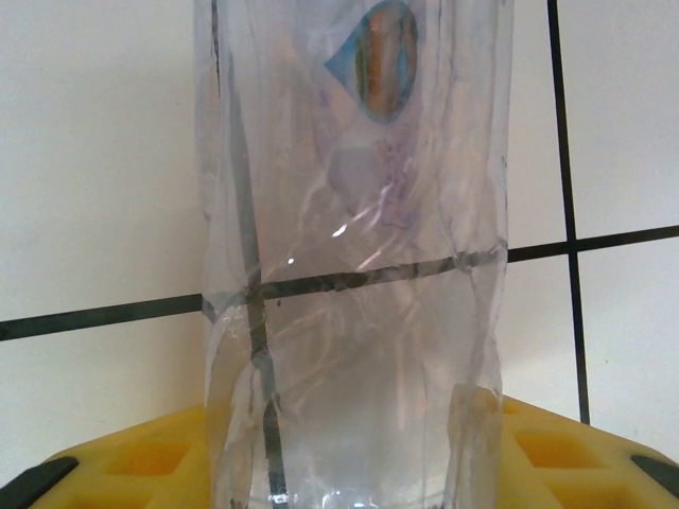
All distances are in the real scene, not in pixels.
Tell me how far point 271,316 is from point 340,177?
38 millimetres

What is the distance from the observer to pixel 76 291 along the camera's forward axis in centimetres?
8.8

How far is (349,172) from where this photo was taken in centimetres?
10.4

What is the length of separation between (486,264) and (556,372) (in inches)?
1.71

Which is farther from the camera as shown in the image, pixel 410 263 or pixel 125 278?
pixel 410 263

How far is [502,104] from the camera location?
12.1 centimetres

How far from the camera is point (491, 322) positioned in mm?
121

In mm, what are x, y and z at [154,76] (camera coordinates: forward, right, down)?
(92, -41, -40)

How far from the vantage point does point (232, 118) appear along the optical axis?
3.82 inches

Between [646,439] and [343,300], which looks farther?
[646,439]

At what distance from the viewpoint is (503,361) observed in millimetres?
123

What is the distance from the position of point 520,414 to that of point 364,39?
9.2cm

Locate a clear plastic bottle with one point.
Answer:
[350,266]

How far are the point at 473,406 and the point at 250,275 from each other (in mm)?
56

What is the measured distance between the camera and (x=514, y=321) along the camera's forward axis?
124mm

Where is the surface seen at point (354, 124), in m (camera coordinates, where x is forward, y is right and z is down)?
(0.105, 0.004, -0.034)

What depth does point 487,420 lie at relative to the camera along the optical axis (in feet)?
0.245

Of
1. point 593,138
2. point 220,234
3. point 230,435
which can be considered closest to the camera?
point 230,435
